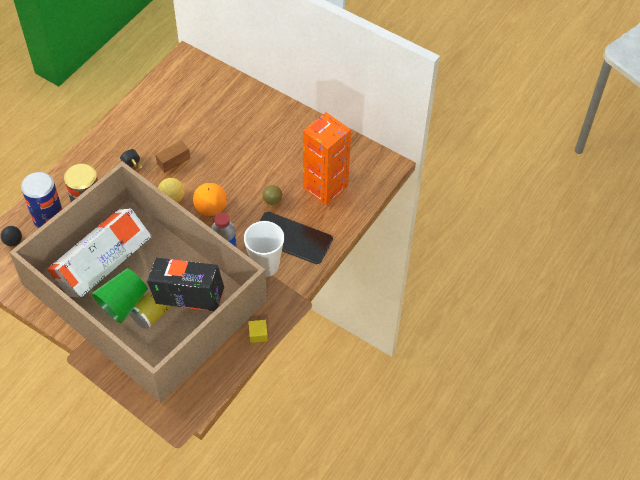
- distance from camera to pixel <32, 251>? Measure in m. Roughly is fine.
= 2.2
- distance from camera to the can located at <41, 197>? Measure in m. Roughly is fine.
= 2.2
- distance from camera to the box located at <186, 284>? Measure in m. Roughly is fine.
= 2.1
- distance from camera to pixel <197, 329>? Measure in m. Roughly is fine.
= 2.0
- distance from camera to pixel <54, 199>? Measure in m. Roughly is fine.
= 2.2
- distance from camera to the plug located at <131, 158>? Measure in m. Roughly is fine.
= 2.4
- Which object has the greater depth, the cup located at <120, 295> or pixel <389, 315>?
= pixel <389, 315>
